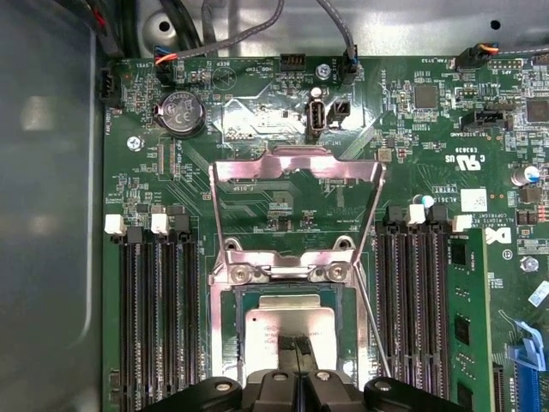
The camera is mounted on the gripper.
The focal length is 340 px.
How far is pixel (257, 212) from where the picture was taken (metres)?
0.167 m
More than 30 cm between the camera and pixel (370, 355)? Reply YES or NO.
NO
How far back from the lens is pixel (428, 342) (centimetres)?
16.2 cm
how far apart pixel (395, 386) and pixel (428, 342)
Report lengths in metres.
0.074 m
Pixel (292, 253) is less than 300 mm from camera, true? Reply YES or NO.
YES
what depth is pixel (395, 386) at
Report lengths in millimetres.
100 mm
